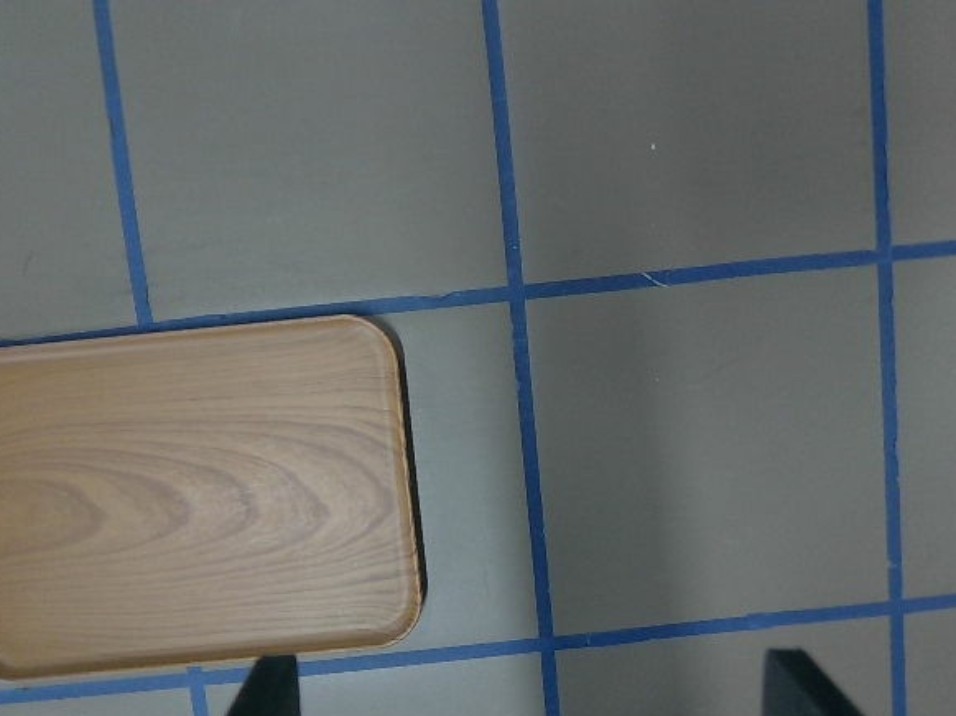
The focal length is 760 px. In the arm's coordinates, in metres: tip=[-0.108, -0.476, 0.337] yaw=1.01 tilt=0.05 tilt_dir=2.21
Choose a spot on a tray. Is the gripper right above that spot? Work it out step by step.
Tray: pixel (171, 497)
Going straight down, the gripper lands at: (480, 450)
Offset right in the image ~ -0.207 m
Offset up in the image ~ -0.027 m
Image right, in the arm's axes = (cos(yaw), sin(yaw)) = (cos(1.01), sin(1.01)) = (0.532, 0.847)
Image up, in the arm's axes = (-sin(yaw), cos(yaw)) = (-0.847, 0.532)
Move = offset right * image right + offset up * image up = -0.207 * (0.532, 0.847) + (-0.027) * (-0.847, 0.532) = (-0.087, -0.190) m
Target = tip + move = (-0.108, -0.476) + (-0.087, -0.190) = (-0.195, -0.666) m
Distance to move = sqrt((-0.087)**2 + (-0.190)**2) = 0.209 m
Lined up (within 0.02 m)? 0.209 >= 0.02, so no
